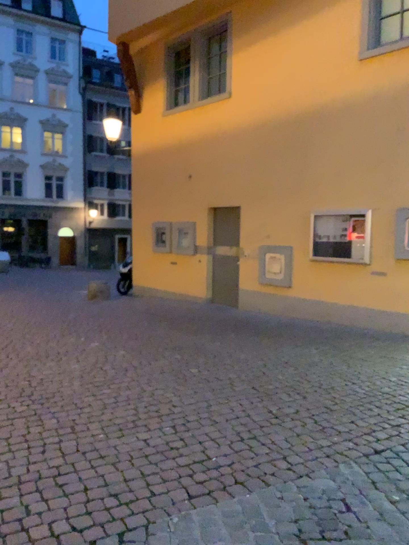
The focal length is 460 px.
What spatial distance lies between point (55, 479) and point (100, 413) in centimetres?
95

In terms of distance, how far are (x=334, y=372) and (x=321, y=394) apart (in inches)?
26.7

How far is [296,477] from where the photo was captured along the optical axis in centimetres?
263

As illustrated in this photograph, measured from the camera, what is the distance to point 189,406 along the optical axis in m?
3.70

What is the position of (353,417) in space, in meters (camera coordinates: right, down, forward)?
(1.16, 1.17, 3.52)

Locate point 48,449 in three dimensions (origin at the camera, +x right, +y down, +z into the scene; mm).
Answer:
(-988, 1167, 2908)

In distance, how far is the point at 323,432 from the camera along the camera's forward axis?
10.6 ft

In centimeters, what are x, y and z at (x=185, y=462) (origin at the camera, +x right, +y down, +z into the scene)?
(-11, 120, 278)

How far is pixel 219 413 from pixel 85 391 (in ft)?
3.98

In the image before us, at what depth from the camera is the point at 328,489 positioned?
250 cm

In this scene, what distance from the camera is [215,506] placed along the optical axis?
233 cm

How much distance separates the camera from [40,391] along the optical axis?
12.9 feet

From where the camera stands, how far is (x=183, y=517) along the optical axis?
88.0 inches

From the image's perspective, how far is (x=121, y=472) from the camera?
2643 mm

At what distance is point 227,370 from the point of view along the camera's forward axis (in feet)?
15.5
